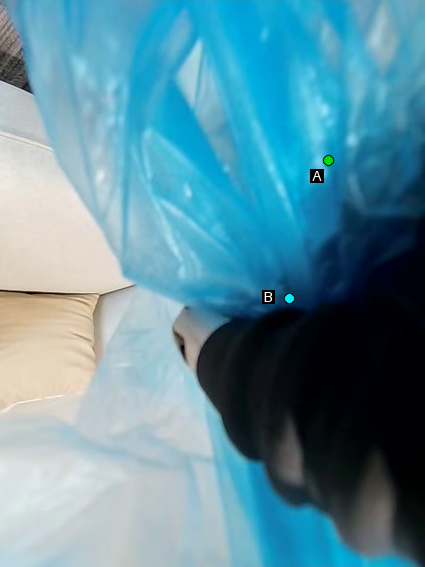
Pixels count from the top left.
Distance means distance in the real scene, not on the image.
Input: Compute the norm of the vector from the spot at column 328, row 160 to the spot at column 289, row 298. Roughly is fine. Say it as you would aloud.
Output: forty-five millimetres
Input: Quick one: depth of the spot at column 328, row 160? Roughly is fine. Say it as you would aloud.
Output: eighty-four millimetres
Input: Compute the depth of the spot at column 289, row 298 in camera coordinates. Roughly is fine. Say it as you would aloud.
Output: ninety-five millimetres
